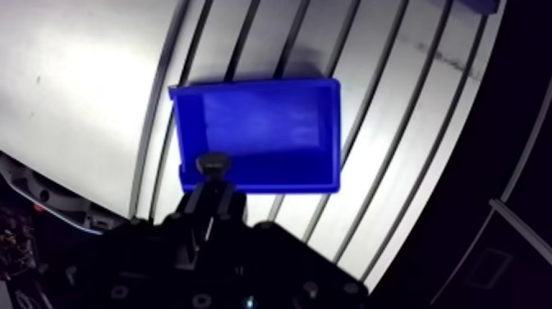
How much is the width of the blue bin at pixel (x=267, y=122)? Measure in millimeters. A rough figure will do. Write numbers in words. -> One hundred one millimetres.
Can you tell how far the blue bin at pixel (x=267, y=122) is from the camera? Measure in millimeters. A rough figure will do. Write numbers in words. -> Three hundred forty-four millimetres.
